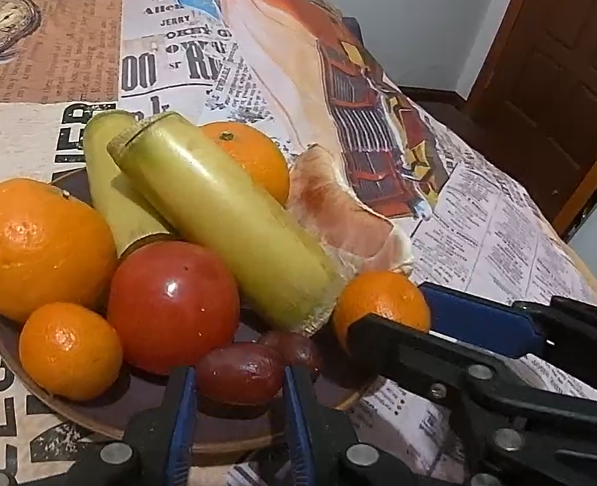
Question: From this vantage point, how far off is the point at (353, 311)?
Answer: 14.1 centimeters

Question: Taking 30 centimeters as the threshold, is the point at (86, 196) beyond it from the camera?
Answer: no

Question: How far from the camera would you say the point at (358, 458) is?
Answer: 7.5 centimeters

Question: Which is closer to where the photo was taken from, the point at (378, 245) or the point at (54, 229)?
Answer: the point at (54, 229)

